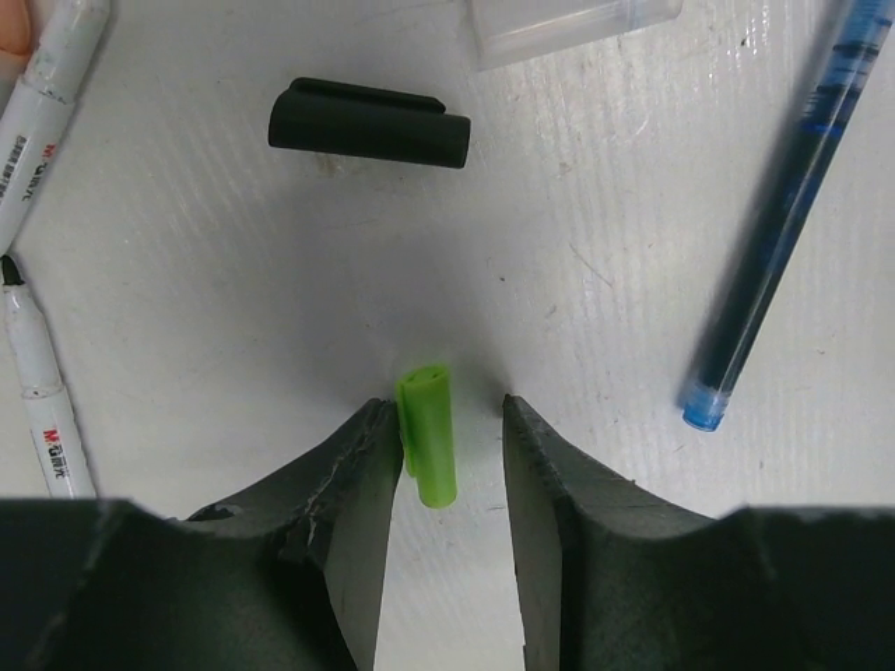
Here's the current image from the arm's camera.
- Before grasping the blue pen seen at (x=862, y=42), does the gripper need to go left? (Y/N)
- N
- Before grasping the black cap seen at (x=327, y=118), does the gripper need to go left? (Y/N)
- Y
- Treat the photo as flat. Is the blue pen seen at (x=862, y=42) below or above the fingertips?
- Above
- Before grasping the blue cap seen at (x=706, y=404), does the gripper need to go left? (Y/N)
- N
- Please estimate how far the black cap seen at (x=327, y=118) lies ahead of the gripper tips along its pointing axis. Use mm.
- Roughly 26 mm
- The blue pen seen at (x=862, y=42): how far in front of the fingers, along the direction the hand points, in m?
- Roughly 0.037 m
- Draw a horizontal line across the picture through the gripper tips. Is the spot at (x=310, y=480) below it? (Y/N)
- Y
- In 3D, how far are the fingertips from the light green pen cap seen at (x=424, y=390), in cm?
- Roughly 1.2 cm
